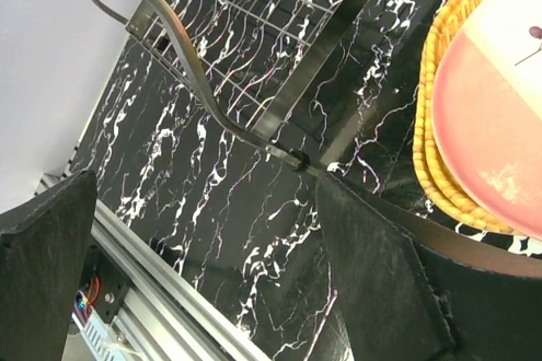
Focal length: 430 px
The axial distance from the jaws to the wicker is 3 inches.
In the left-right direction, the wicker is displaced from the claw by 7 inches to the right.
